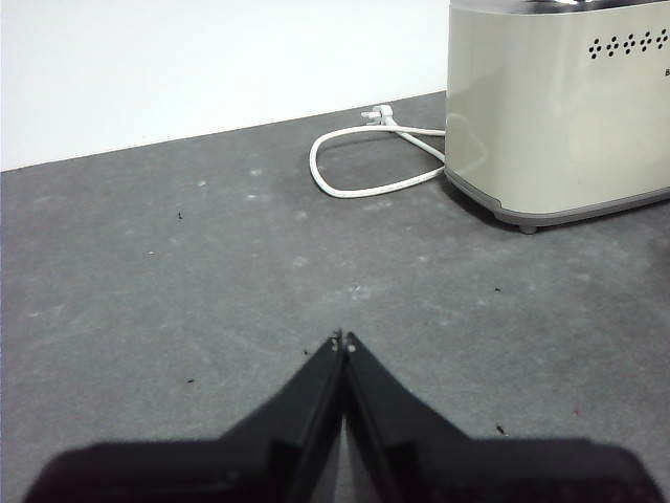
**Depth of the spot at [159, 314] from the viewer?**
35.5 centimetres or so.

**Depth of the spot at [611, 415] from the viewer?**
24.8 centimetres or so.

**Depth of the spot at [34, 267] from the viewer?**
43.0 centimetres or so.

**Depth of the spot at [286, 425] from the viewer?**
8.3 centimetres or so.

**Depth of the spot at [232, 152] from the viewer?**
65.2 centimetres or so.

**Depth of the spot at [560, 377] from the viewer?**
27.2 centimetres or so.

